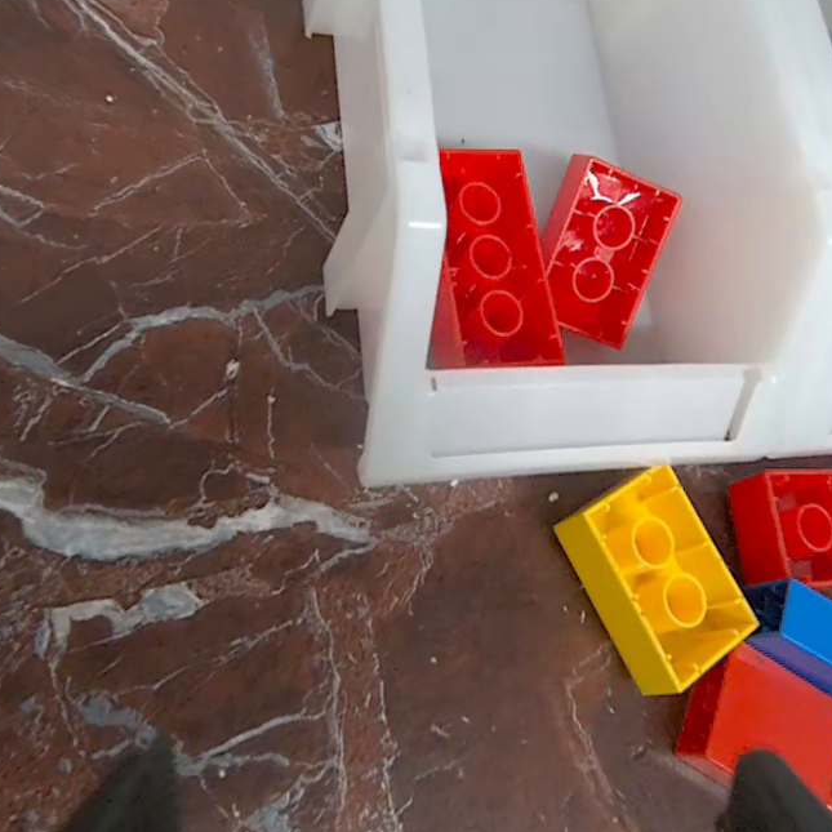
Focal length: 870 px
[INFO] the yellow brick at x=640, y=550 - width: 3.7 centimeters
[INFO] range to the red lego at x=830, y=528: 25.6 centimeters
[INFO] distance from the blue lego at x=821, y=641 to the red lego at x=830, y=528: 3.6 centimeters
